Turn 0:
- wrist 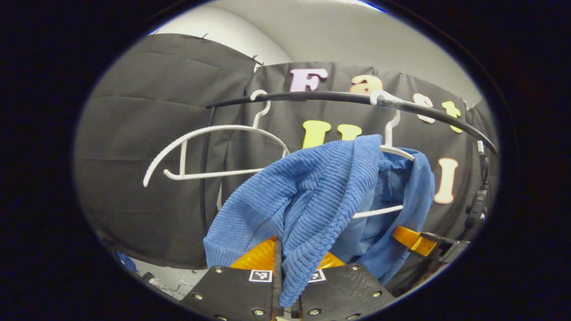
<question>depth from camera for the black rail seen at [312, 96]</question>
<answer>around 22.1 cm</answer>
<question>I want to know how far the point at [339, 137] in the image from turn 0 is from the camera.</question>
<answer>around 78.0 cm</answer>
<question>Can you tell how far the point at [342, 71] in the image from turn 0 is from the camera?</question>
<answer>around 77.7 cm</answer>
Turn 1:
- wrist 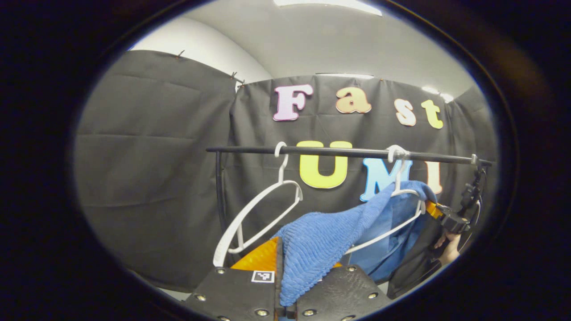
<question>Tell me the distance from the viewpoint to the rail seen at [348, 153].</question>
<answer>around 25.8 cm</answer>
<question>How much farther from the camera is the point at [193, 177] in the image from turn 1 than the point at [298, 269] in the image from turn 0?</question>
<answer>69.6 cm</answer>
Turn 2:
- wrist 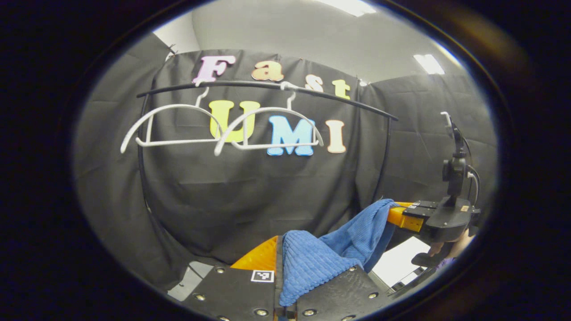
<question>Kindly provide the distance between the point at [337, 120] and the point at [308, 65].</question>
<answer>around 61.8 cm</answer>
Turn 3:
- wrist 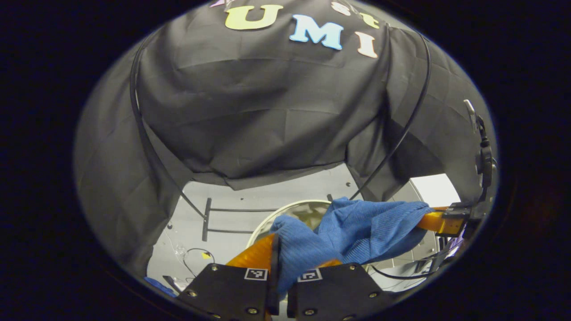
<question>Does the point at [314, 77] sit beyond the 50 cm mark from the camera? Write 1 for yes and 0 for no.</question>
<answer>1</answer>
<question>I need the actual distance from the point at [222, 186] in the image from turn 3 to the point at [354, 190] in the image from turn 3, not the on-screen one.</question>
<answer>around 110.5 cm</answer>
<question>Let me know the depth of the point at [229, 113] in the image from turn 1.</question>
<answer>around 105.6 cm</answer>
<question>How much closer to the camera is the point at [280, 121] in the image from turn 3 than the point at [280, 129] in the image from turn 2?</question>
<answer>14.2 cm</answer>
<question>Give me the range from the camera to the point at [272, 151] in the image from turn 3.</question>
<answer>around 97.4 cm</answer>
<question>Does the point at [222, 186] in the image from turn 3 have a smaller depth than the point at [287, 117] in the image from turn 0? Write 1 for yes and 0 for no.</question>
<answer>0</answer>
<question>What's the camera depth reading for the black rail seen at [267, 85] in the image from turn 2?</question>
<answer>around 32.3 cm</answer>
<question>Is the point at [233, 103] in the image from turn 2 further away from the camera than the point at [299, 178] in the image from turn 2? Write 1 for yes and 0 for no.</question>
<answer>0</answer>
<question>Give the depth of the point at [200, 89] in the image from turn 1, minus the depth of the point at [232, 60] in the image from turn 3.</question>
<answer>30.5 cm</answer>
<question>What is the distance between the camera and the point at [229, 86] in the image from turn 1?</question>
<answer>around 108.2 cm</answer>
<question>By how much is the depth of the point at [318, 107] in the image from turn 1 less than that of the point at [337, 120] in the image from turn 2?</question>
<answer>19.9 cm</answer>
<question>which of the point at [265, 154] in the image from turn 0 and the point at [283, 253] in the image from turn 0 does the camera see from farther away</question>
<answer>the point at [265, 154] in the image from turn 0</answer>
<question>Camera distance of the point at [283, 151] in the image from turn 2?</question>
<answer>around 101.0 cm</answer>
